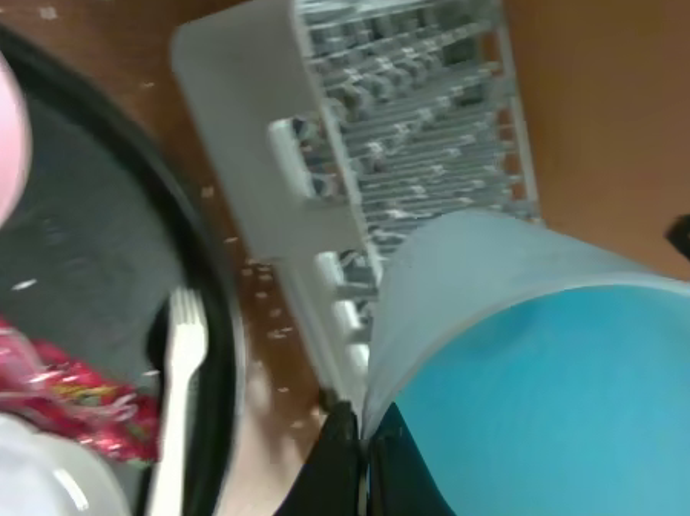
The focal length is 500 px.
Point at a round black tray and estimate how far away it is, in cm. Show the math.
Pixel: (103, 241)
Edges: (28, 334), (181, 185)
Span in pixels = sqrt((181 - 28)**2 + (334 - 185)**2) = 214 px
Physical span ~ 11.8 cm
Depth = focal length * physical span / span in pixels = 500 * 11.8 / 214 = 27.6 cm
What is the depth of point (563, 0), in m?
0.761
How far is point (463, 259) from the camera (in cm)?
11.2
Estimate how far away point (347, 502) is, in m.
0.060
